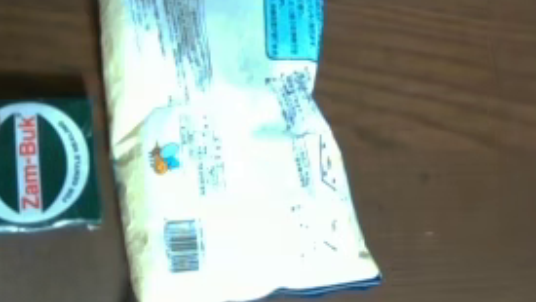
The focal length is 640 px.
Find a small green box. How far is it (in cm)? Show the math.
Pixel: (28, 137)
Endpoints: (26, 99), (31, 229)
Size in the image = sqrt((31 - 26)^2 + (229 - 99)^2) = 130 px
Real size: about 6.1 cm
Distance = focal length * real size / size in the image = 640 * 6.1 / 130 = 30.0 cm
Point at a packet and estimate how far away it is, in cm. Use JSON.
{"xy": [244, 232], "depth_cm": 30.2}
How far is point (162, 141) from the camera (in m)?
0.310
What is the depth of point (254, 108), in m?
0.304
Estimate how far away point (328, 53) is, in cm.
38.6
